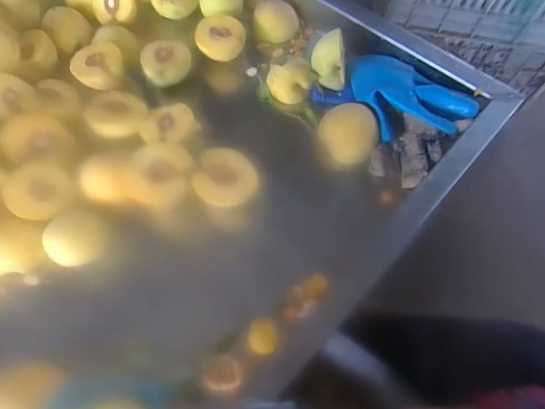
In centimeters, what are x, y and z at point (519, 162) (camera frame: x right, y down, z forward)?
(90.8, -15.2, 130.3)

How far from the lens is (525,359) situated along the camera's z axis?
0.330 meters

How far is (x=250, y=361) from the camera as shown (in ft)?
1.096

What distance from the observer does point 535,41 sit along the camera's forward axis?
67.6cm

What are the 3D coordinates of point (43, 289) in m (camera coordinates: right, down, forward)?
(-0.244, 0.091, 0.386)

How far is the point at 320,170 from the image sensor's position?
0.429 metres

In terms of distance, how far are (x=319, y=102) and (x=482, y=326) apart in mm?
319

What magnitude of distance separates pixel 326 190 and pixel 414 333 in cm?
22.4

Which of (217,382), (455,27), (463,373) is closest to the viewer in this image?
(217,382)

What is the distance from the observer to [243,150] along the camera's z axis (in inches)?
17.31

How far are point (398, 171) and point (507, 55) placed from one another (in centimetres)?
52.0

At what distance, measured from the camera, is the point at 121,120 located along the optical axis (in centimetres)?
42.0

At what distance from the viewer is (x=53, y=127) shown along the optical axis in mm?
433

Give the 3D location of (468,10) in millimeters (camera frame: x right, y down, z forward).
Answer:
(351, -346, 641)

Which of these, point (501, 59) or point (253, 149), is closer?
point (253, 149)

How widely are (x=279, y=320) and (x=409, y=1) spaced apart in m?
0.601

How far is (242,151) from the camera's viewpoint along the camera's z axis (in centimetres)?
43.9

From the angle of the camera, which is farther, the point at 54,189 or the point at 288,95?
the point at 288,95

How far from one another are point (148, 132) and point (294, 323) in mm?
269

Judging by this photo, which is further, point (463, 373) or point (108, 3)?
point (108, 3)

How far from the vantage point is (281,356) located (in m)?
0.334

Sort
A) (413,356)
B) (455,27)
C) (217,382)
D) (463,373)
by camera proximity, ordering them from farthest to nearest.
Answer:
(455,27)
(413,356)
(463,373)
(217,382)

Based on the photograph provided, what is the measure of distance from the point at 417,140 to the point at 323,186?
0.121 meters
